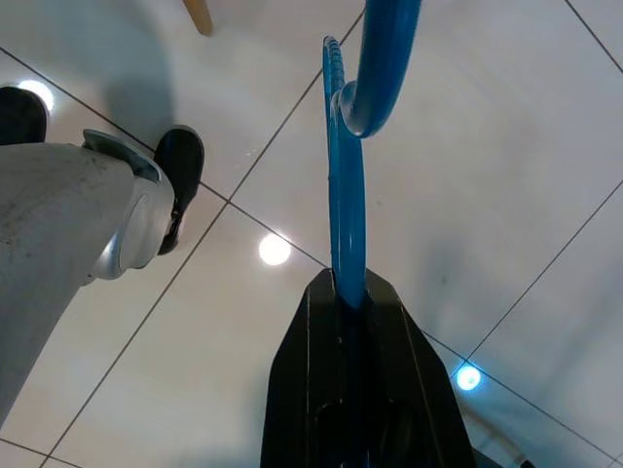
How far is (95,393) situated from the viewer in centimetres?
66.7

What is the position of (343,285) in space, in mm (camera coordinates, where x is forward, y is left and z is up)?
(83, -6, -12)

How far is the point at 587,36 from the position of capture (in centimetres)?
63.5

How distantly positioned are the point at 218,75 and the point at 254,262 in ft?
0.975

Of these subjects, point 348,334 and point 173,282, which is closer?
point 348,334

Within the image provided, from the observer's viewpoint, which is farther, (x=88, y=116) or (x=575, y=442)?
(x=575, y=442)

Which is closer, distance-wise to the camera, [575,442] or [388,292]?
[388,292]

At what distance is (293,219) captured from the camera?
652mm

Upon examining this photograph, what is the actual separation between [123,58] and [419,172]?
474 mm

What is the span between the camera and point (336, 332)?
0.075m

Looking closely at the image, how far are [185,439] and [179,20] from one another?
2.321 feet

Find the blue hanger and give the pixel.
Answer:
(347, 195)

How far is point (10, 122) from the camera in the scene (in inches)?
20.76

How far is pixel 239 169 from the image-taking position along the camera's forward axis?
61.4cm

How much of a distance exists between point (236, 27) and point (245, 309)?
44.1cm

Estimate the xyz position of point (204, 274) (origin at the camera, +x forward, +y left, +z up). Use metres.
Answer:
(0.650, 0.179, -0.077)

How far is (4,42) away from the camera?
0.519m

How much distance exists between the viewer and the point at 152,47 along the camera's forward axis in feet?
1.789
